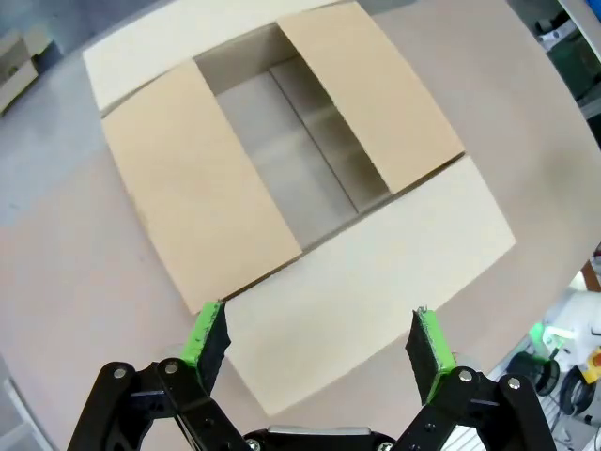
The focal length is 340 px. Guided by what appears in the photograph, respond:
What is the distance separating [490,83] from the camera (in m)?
0.61

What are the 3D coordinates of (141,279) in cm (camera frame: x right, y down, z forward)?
(-21.0, 6.5, 41.3)

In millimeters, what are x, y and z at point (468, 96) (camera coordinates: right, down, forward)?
(334, -267, 586)

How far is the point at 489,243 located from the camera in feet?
1.37

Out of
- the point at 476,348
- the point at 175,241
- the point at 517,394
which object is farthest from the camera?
the point at 476,348

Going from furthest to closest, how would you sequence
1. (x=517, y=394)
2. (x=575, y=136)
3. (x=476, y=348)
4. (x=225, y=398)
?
(x=575, y=136)
(x=476, y=348)
(x=225, y=398)
(x=517, y=394)

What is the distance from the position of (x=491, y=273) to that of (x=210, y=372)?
569 millimetres

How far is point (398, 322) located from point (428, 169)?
0.628 feet

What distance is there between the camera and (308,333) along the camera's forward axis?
35.0 cm

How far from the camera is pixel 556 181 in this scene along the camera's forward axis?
62.2 centimetres

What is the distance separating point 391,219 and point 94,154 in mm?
413

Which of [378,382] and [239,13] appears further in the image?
[378,382]

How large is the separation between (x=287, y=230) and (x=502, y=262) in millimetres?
436

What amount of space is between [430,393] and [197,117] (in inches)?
13.65

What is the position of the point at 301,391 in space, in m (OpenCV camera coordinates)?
(0.002, 0.173, 0.339)

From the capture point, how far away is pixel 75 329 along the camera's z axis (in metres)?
0.38

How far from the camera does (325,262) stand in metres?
0.37

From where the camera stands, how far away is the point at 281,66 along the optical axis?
1.620 feet

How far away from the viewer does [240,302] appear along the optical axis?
13.26 inches

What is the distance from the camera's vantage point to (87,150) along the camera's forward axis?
0.42 meters

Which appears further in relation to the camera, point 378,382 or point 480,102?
point 480,102

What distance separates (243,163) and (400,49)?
0.42 meters

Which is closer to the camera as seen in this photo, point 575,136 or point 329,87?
point 329,87
